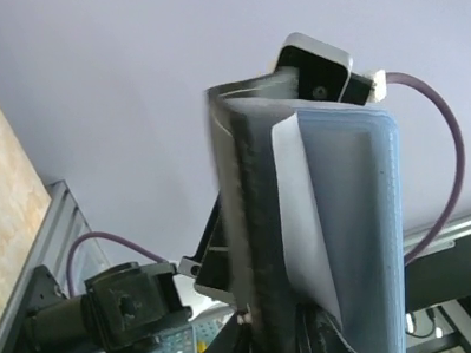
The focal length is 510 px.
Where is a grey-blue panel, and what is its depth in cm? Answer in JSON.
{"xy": [357, 239], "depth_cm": 13.5}
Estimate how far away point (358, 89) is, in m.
0.290
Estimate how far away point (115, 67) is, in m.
0.677
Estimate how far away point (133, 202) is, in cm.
78.7
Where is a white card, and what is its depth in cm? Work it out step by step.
Position in the image: (301, 209)
Endpoints: (276, 124), (315, 301)
Span in the image = sqrt((315 - 276)**2 + (301 - 124)**2) = 181 px
True span ~ 4.6 cm
Distance from the camera = focal length * true span / span in the image = 510 * 4.6 / 181 = 13.0 cm
